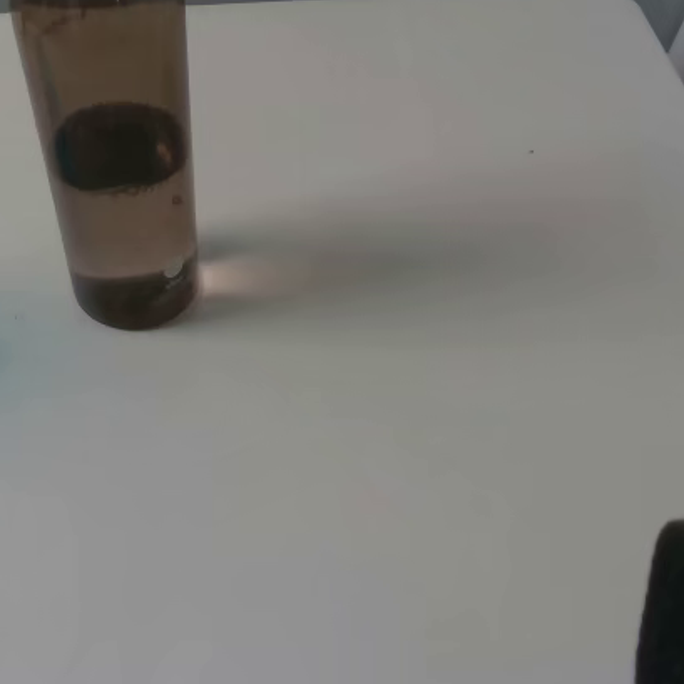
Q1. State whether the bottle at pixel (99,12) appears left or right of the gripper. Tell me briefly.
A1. Should be left.

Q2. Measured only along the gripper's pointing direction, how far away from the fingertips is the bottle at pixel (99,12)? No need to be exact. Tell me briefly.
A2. Approximately 11 inches.

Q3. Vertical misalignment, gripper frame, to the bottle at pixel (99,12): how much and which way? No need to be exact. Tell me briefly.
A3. Should be 1 inch up.

